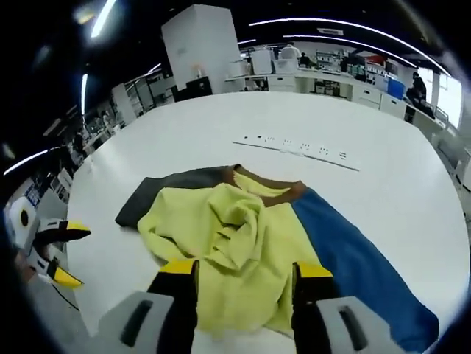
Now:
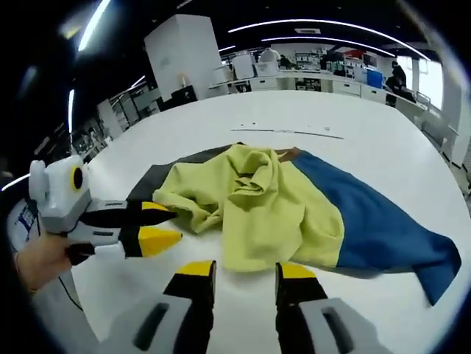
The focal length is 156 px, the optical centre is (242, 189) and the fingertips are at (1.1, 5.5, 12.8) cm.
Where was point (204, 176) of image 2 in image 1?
[185, 219]
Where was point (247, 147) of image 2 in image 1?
[237, 189]
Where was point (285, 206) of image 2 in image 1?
[265, 279]
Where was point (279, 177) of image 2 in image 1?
[264, 240]
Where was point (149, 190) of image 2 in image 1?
[137, 213]
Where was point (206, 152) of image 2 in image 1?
[200, 171]
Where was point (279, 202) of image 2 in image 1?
[259, 273]
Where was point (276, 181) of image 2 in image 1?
[259, 247]
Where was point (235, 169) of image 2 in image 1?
[219, 217]
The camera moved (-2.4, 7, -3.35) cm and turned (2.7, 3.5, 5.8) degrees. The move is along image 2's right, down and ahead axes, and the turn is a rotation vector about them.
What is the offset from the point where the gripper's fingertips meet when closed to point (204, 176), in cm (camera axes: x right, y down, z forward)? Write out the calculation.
Match in image 1: (185, 219)
Lens distortion: small
With the camera's turn undone = (185, 219) rotated by (-2.7, -3.5, -5.8) degrees = (177, 234)
Parallax in y = 234 - 176 = 58 px
Pixels from centre = 234 - 189 = 45 px
Depth = (focal length * move down - pixels from centre * move ahead) / parallax = (156 * 7 - 45 * (-3.35)) / 58 = (1092 - (-150.75)) / 58 = 1242.75 / 58 = 21.4 cm
Right of the camera: about -5.4 cm
Down from the camera: about -1.8 cm
From the fingertips = (right, down, depth) - fingertips = (-5.4, -1.8, 21.4) - (1.1, 5.5, 12.8) = (-6.5, -7.3, 8.6) cm
Is that point where the fingertips would close? no
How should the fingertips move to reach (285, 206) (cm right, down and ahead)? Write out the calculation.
Match in image 1: (265, 279)
Lens distortion: too large to triangulate
Depth: about 15.9 cm
Right of the camera: about 4.6 cm
Down from the camera: about 1.7 cm
From the fingertips = (right, down, depth) - fingertips = (4.6, 1.7, 15.9) - (1.1, 5.5, 12.8) = (3.5, -3.8, 3.1) cm
Is that point where the fingertips would close? no
